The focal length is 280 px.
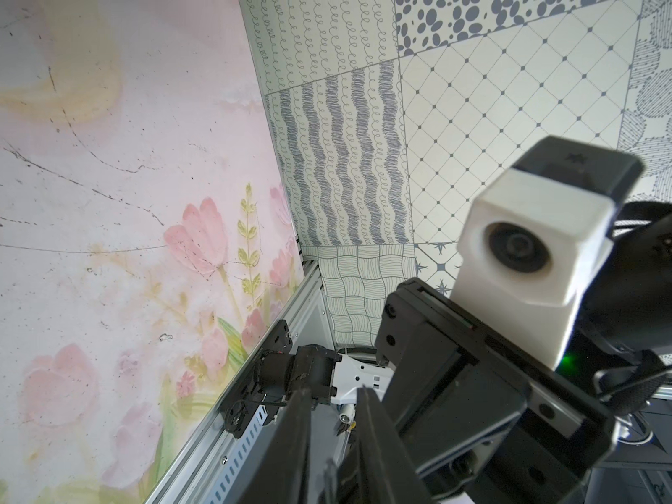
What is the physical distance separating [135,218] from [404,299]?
31.4cm

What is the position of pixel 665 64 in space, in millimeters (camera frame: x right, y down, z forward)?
(482, -256, 411)

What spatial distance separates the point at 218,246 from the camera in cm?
43.1

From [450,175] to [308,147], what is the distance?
31.0 cm

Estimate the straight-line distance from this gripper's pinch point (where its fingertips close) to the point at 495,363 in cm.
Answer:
7.2

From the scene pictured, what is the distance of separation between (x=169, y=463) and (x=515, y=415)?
40.7cm

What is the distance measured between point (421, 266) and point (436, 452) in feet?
1.98

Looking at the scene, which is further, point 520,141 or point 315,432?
point 315,432

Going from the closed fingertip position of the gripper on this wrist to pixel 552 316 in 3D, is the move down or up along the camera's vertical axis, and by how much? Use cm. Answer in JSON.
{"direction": "up", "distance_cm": 2.5}

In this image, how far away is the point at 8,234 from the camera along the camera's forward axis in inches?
8.67

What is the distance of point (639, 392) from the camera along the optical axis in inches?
7.26

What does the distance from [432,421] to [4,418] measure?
31.8 centimetres

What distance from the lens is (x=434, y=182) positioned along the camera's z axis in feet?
1.92

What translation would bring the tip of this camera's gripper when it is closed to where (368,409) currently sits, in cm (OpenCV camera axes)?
(1.0, -0.5, -1.3)

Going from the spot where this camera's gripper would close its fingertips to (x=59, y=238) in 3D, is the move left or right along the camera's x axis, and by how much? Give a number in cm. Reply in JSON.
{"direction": "left", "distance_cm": 24.6}

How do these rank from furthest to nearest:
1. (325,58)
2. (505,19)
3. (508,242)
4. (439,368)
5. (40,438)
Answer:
(325,58) > (505,19) > (40,438) > (439,368) > (508,242)

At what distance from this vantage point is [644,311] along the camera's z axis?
13.9 cm

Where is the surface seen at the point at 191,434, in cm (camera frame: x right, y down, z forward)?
(-19.3, 22.8, 38.1)

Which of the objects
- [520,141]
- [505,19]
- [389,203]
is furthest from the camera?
[389,203]

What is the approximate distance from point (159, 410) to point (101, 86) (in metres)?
0.34

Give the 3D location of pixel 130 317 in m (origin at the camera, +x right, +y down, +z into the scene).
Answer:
(-0.224, 0.067, 0.308)

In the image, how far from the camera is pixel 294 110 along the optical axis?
0.61m

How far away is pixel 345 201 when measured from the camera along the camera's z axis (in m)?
0.67

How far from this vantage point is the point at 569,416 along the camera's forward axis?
0.372ft

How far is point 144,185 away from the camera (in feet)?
1.06

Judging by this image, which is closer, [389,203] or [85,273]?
[85,273]

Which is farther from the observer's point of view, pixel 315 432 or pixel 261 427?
pixel 315 432
